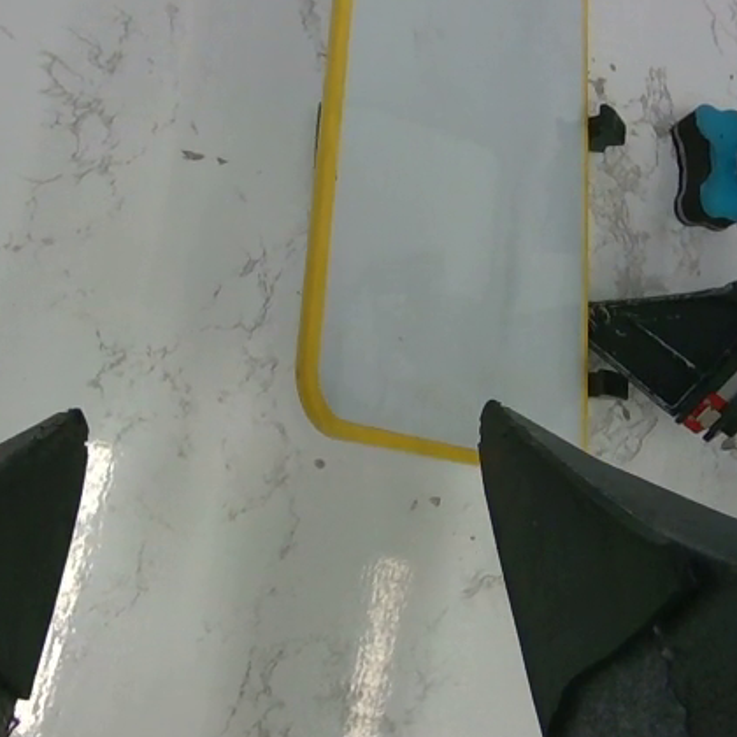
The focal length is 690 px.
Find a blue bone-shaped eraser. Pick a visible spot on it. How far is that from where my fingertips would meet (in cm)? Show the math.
Where the fingertips would meet: pixel (281, 424), depth ≈ 14.9 cm
Blue bone-shaped eraser: pixel (718, 172), depth ≈ 40.0 cm
Forward = object depth - fingertip depth = 40.0 - 14.9 = 25.1 cm
Right of the fingertips ≈ 25.4 cm
Down from the fingertips ≈ -11.6 cm
Distance = √(forward² + right² + down²) = √(25.1² + 25.4² + (-11.6)²) = 37.5 cm
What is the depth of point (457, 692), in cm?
34.2
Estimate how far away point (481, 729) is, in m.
0.341
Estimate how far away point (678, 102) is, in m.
0.432
